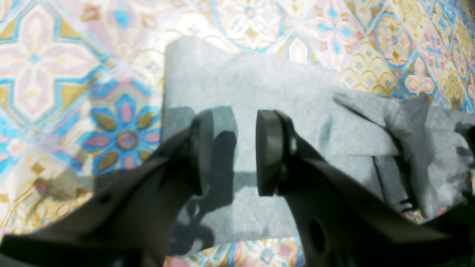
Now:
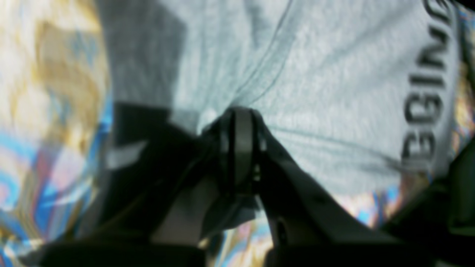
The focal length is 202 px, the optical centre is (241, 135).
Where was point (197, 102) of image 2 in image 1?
[244, 127]
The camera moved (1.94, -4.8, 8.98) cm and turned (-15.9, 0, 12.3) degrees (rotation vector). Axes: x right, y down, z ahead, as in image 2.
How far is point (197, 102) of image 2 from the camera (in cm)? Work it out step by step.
In image 1: (244, 127)
Lens distortion: small
Corrected for the turn = (244, 127) rotated by (15.9, 0, -12.3) degrees = (236, 69)
Disparity in x = 236 - 197 = 39 px
Pixels from centre = 236 - 241 = -5 px
Depth = (focal length × move right - pixels from centre × move ahead) / disparity = (202 × 1.94 - (-5) × 8.98) / 39 = (391.88 - (-44.9)) / 39 = 436.78 / 39 = 11.2 cm
